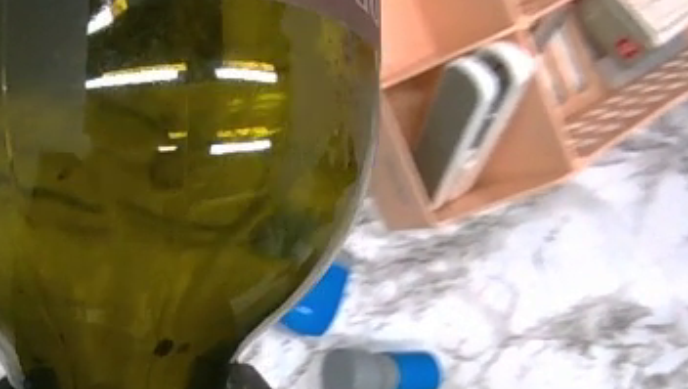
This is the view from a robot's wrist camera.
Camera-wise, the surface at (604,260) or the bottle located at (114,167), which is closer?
the bottle located at (114,167)
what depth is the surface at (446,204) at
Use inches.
around 20.4in
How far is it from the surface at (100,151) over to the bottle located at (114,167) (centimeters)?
around 0.2cm
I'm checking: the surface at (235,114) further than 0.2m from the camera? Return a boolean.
false
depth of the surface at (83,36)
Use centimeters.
around 8.9cm
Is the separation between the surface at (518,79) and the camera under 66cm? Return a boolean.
true
